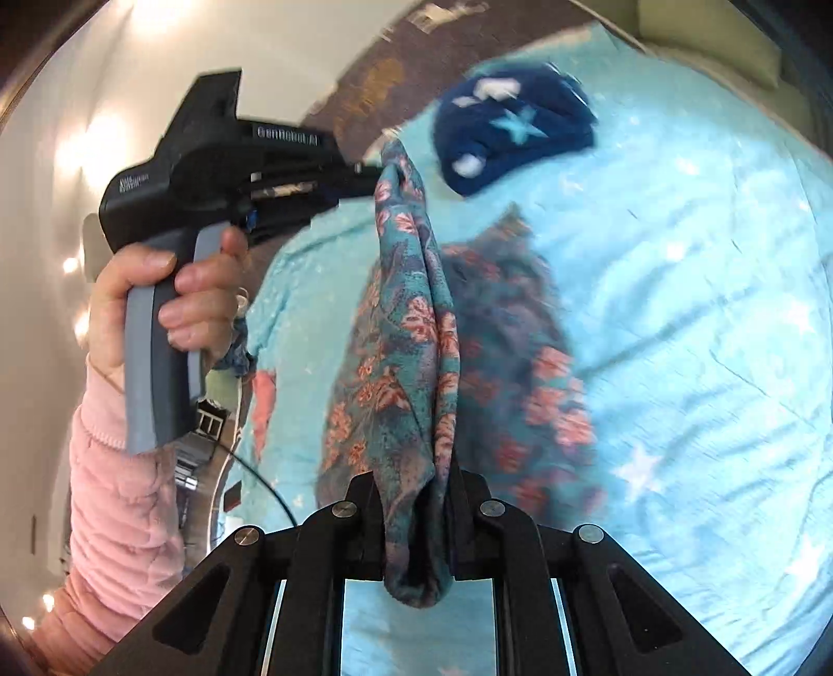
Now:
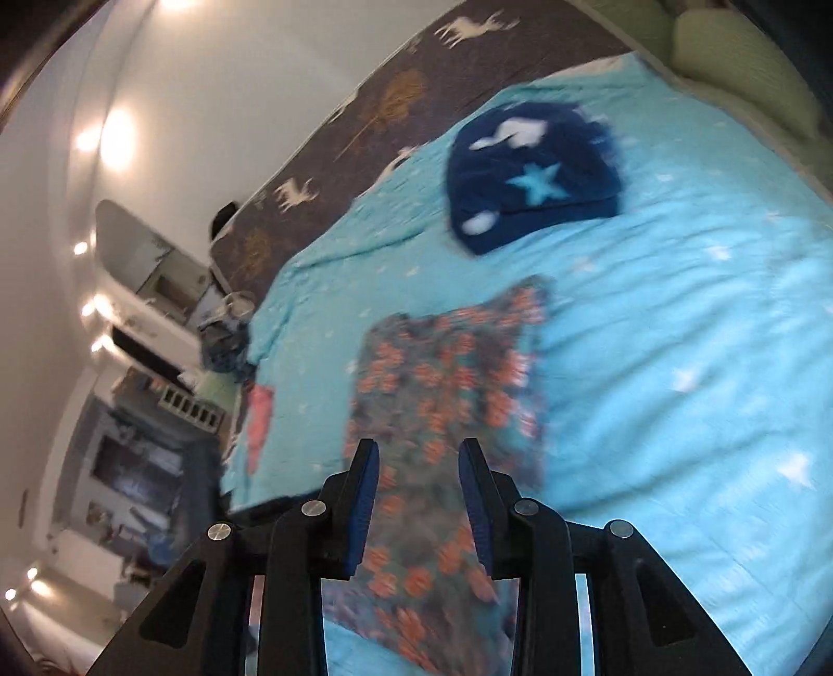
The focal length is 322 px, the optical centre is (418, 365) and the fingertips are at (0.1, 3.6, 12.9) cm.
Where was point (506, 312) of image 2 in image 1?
[502, 231]
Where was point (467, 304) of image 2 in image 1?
[463, 235]
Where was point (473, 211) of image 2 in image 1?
[464, 151]
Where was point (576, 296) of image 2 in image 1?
[564, 207]
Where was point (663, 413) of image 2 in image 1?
[660, 277]
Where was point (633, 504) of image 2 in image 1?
[654, 349]
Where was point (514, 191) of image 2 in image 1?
[499, 132]
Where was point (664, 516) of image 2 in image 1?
[686, 358]
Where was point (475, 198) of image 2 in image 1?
[463, 143]
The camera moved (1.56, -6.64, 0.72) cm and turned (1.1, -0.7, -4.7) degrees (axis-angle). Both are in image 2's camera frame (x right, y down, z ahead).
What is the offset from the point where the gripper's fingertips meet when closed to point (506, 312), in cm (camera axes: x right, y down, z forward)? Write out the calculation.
Match in image 1: (502, 231)
Lens distortion: too large to triangulate
Depth ~ 25.2 cm
Right of the camera ~ 7.2 cm
Down from the camera ~ -4.3 cm
Offset = (right, down, depth) - fingertips = (7.2, -4.3, 25.2) - (0.1, 3.6, 12.9) = (7.1, -7.9, 12.3) cm
Between the fingers? no
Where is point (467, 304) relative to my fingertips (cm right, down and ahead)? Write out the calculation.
Match in image 1: (463, 235)
Lens distortion: too large to triangulate
Depth ~ 31.0 cm
Right of the camera ~ 4.9 cm
Down from the camera ~ -6.0 cm
Offset = (right, down, depth) - fingertips = (4.9, -6.0, 31.0) - (0.1, 3.6, 12.9) = (4.8, -9.6, 18.1) cm
Between the fingers? no
